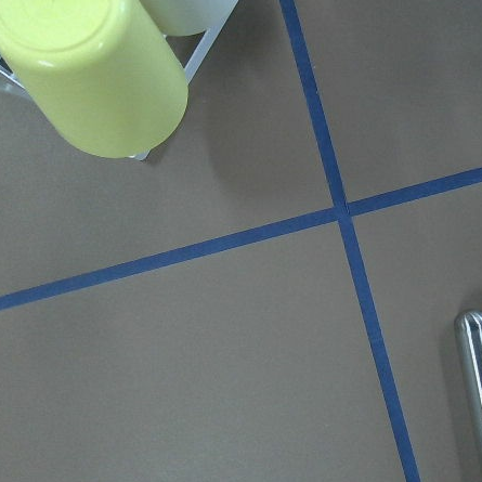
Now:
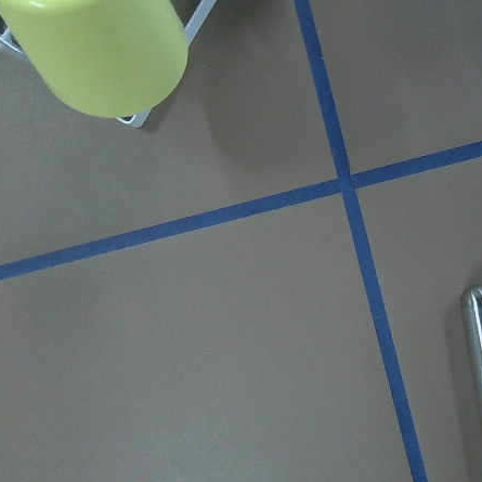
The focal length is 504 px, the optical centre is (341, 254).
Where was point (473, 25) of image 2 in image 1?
[462, 58]
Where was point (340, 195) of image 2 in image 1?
[336, 223]
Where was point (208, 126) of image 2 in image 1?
[209, 158]
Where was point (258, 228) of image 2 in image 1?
[257, 255]
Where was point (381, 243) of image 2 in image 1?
[377, 268]
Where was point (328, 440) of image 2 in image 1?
[328, 461]
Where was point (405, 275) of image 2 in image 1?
[400, 300]
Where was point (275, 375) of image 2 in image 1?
[275, 397]
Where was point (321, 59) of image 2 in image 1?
[316, 92]
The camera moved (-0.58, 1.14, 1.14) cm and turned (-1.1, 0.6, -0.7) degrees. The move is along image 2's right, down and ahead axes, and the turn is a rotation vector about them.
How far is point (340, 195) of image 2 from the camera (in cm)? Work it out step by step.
In image 1: (336, 223)
Lens distortion: small
Corrected for the turn = (336, 223) rotated by (1.1, -0.6, 0.7) degrees = (331, 213)
Disparity in y = 213 - 195 = 18 px
Pixels from centre = 213 - 254 = -41 px
Depth = (focal length × move down - pixels from centre × move ahead) / disparity = (504 × 1.14 - (-41) × 1.14) / 18 = (574.56 - (-46.74)) / 18 = 621.3 / 18 = 34.5 cm
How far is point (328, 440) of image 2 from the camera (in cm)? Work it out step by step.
In image 1: (328, 461)
Lens distortion: small
Corrected for the turn = (328, 461) rotated by (1.1, -0.6, 0.7) degrees = (320, 450)
Disparity in y = 450 - 440 = 10 px
Pixels from centre = 450 - 254 = 196 px
Depth = (focal length × move down - pixels from centre × move ahead) / disparity = (504 × 1.14 - 196 × 1.14) / 10 = (574.56 - 223.44) / 10 = 351.12 / 10 = 35.1 cm
